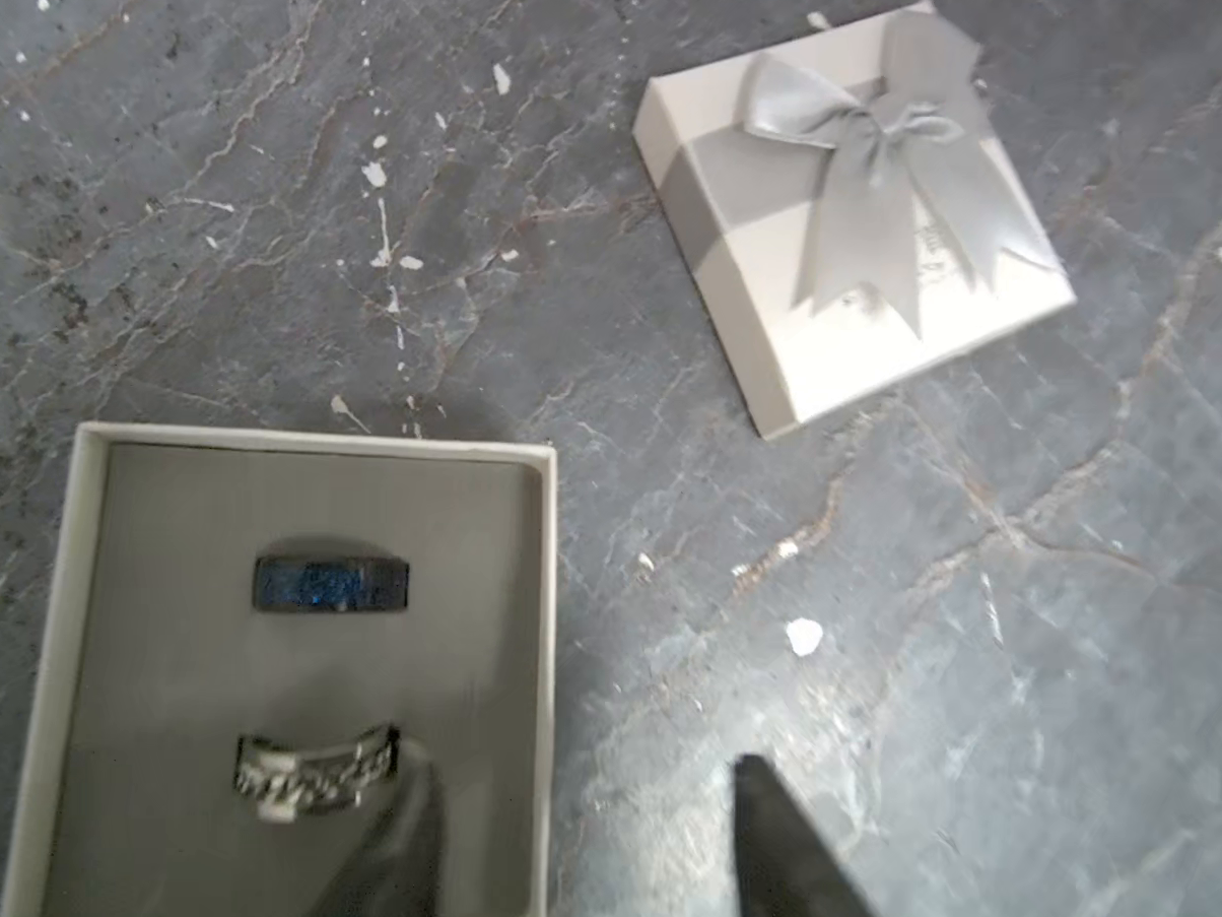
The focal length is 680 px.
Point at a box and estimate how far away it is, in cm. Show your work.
Pixel: (158, 892)
Opposite edges: (31, 721), (551, 742)
Apparent size = √((551 − 31)² + (742 − 721)²) = 520 px
Real size ≈ 9.0 cm
Depth = focal length × real size / apparent size = 680 × 9.0 / 520 = 11.8 cm
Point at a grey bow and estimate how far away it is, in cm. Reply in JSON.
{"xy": [903, 142], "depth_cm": 14.4}
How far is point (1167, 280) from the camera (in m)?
0.177
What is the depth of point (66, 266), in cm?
13.3
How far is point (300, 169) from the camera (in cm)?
14.4
